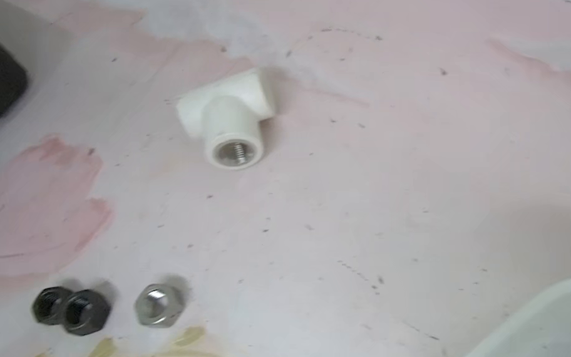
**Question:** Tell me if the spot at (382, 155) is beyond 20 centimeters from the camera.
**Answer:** yep

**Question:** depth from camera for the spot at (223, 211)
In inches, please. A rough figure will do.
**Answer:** Maybe 13 inches.

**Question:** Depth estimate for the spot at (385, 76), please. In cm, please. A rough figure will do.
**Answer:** It's 34 centimeters away.

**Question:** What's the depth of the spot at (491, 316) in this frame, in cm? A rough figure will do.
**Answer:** It's roughly 23 centimeters from the lens.

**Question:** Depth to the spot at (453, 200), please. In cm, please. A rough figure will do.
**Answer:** I'd say 27 centimeters.

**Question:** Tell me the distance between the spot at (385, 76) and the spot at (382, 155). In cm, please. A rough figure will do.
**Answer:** ~7 centimeters

